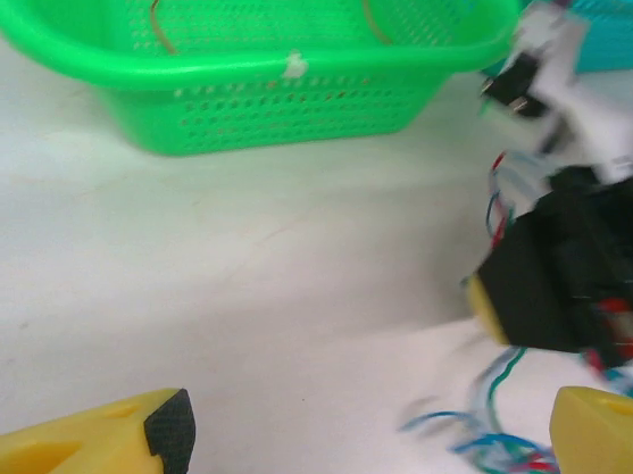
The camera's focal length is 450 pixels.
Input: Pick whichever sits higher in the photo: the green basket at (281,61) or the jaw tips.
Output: the green basket at (281,61)
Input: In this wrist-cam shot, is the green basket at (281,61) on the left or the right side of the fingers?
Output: left
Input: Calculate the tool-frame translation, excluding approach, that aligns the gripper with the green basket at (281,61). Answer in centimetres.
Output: left: 3.8, up: 6.0
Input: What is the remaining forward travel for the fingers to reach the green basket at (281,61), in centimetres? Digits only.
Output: 13.4
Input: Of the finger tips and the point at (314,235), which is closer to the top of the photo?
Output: the point at (314,235)
